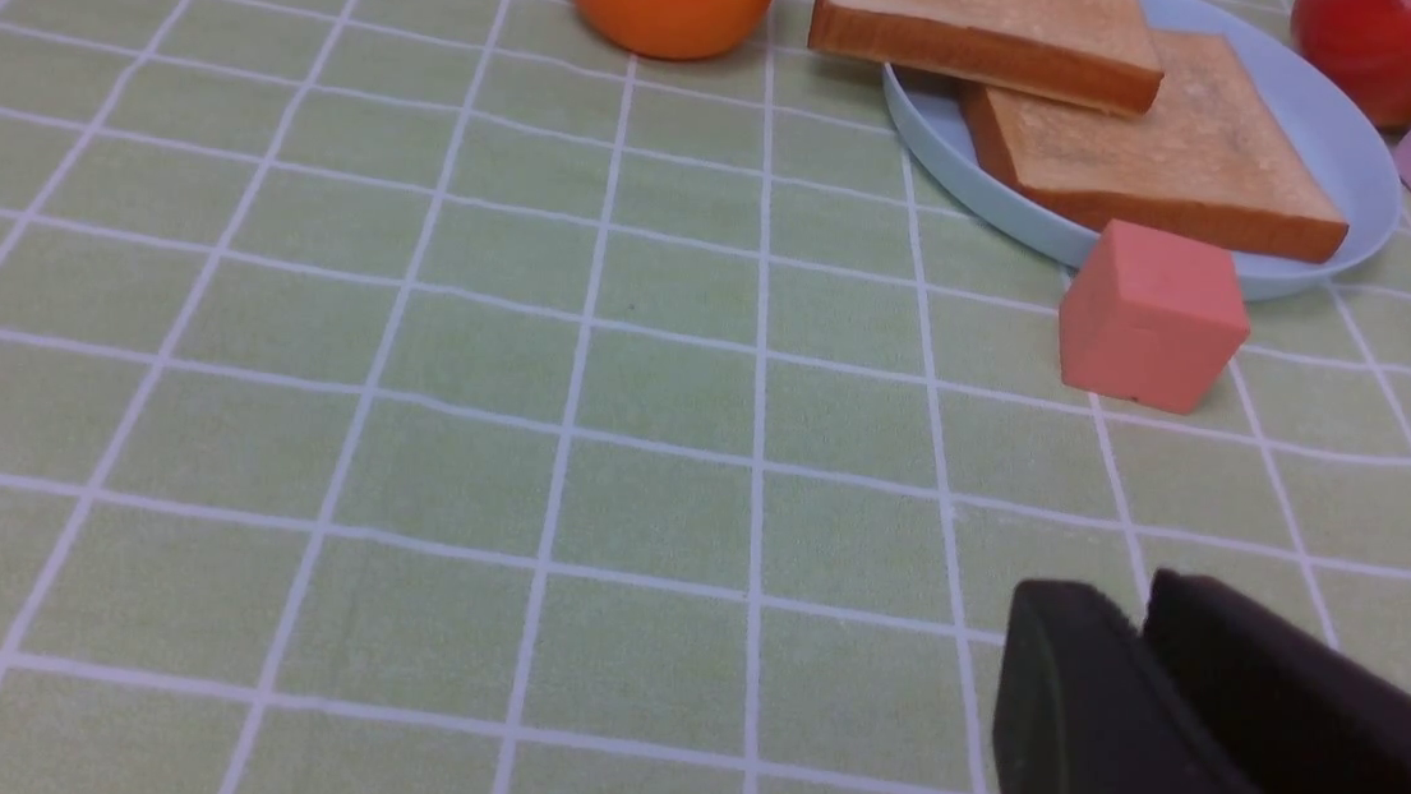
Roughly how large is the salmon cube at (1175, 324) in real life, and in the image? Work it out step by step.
True size: about 4.9 cm
Edge pixels: (1065, 295), (1243, 343)
Size in pixels = sqrt((1243 - 1065)^2 + (343 - 295)^2) = 184 px
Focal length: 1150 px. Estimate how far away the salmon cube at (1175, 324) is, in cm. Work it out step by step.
Depth = focal length * true size / size in pixels = 1150 * 4.9 / 184 = 30.6 cm
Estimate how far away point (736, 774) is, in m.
0.228
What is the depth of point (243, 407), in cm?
26.6
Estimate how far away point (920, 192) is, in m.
0.377
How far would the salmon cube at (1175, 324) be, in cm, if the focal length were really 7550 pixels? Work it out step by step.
Depth = focal length * true size / size in pixels = 7550 * 4.9 / 184 = 201.1 cm
